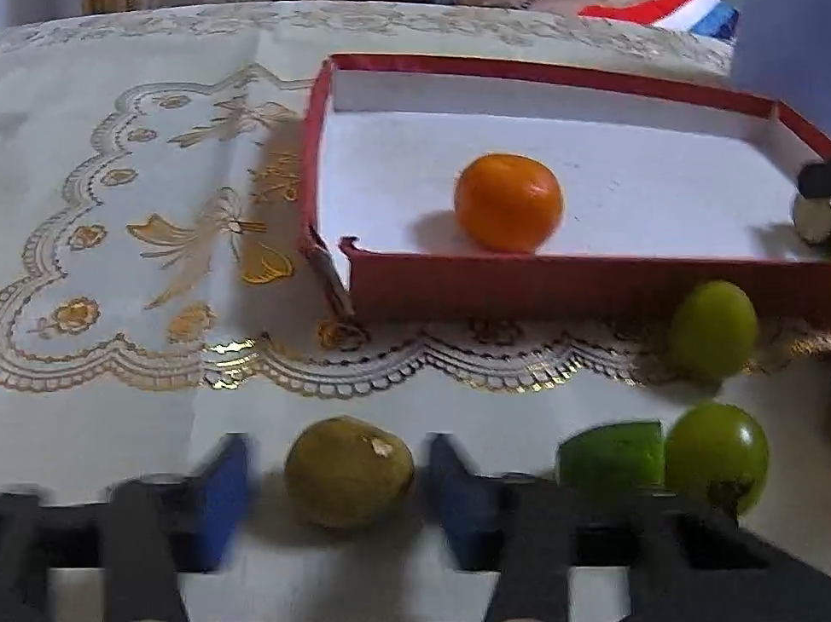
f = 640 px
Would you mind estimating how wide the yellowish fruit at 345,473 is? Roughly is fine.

3 centimetres

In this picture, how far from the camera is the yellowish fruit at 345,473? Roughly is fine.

15 centimetres

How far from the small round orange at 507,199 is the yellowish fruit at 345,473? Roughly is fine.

13 centimetres

